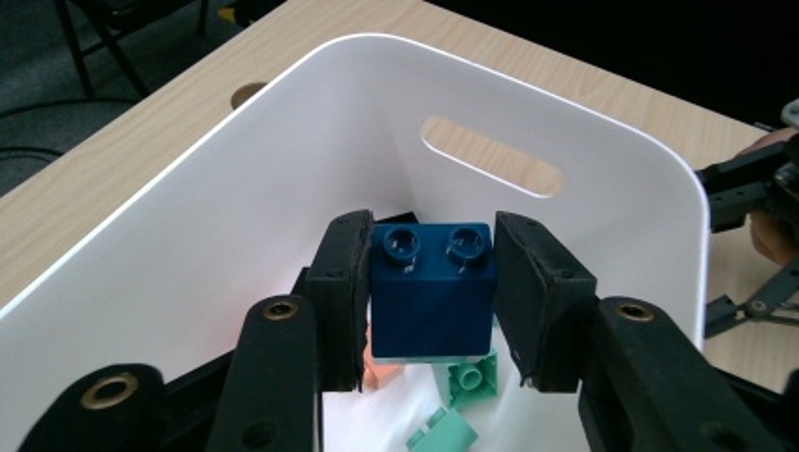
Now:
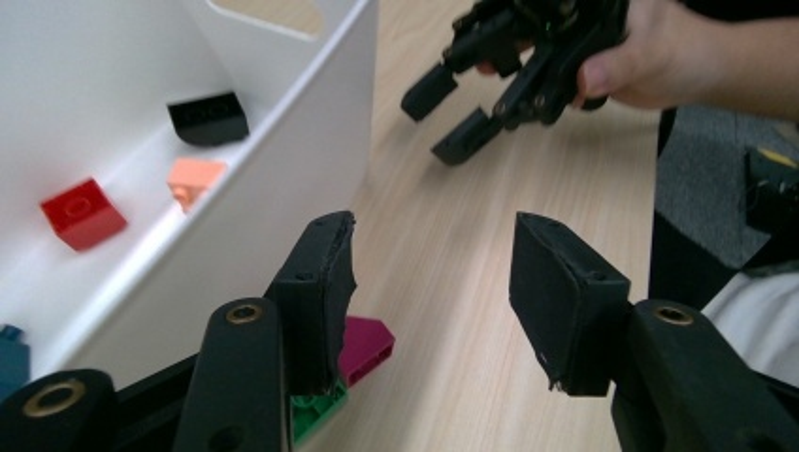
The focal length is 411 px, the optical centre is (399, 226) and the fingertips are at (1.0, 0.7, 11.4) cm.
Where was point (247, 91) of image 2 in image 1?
[428, 212]
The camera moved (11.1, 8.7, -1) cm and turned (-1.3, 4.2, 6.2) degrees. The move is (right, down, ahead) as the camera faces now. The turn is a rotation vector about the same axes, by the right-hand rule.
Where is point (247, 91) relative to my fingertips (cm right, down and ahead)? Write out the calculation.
In image 1: (428, 212)
Lens distortion: small
Corrected for the turn = (428, 212) rotated by (1.3, -4.2, -6.2) degrees = (396, 201)
Disparity in x = 396 - 247 = 149 px
Pixels from centre = 396 - 399 = -3 px
Depth = (focal length * move right - pixels from centre * move ahead) / disparity = (411 * 11.1 - (-3) * (-1)) / 149 = (4562.1 - 3) / 149 = 4559.1 / 149 = 30.6 cm
Right of the camera: about -11.4 cm
Down from the camera: about -10.2 cm
From the fingertips = (right, down, depth) - fingertips = (-11.4, -10.2, 30.6) - (1.0, 0.7, 11.4) = (-12.4, -10.9, 19.2) cm
If I closed now, would that point be between the fingertips? no
